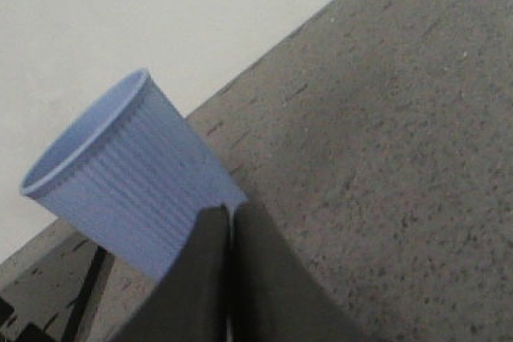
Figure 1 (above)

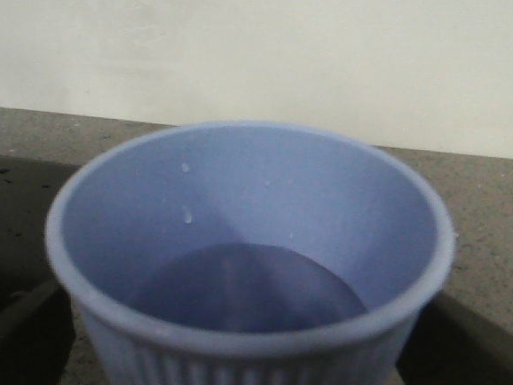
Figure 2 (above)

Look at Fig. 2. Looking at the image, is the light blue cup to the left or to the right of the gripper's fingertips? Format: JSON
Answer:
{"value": "left"}
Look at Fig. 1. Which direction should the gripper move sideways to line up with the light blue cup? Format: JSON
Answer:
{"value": "left"}
